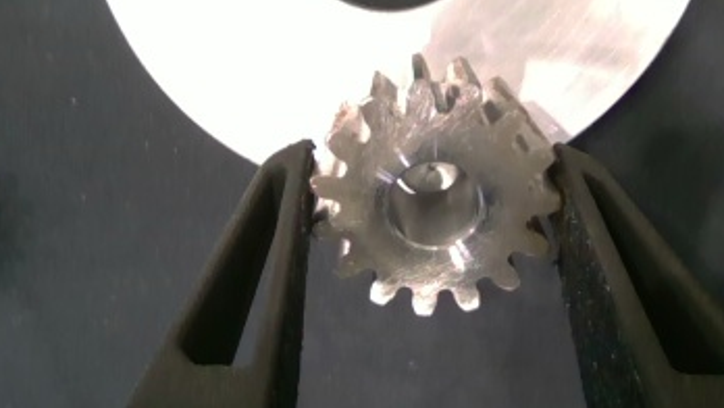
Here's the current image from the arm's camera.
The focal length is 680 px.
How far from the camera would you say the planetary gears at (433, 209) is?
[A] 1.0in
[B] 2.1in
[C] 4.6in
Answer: C
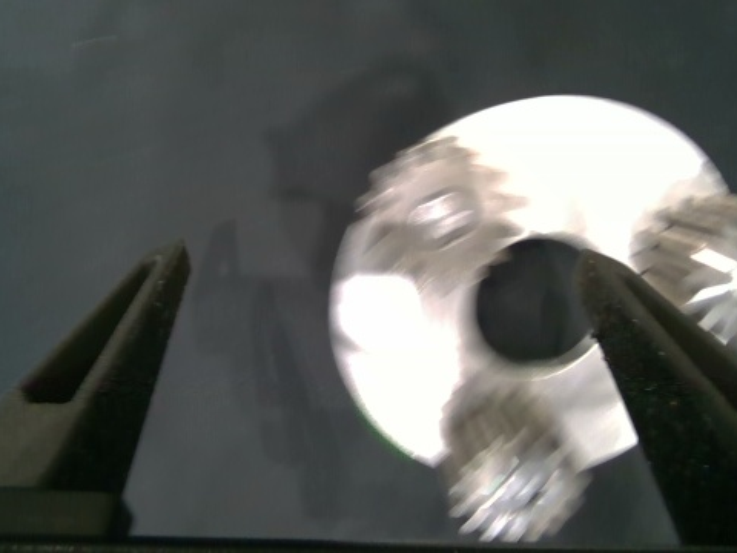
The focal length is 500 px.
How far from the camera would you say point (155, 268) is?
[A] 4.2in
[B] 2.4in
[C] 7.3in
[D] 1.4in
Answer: A
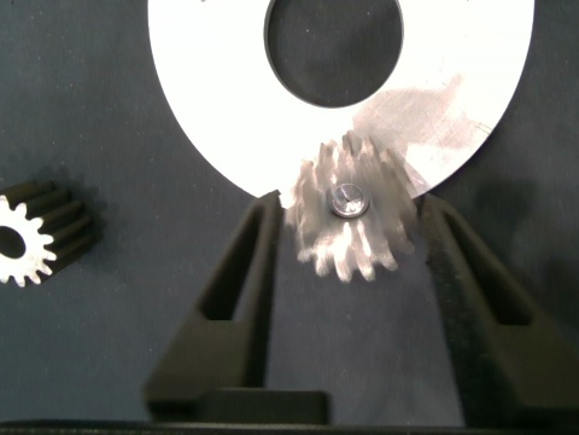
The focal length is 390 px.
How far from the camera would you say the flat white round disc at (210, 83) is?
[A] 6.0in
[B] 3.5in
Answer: A
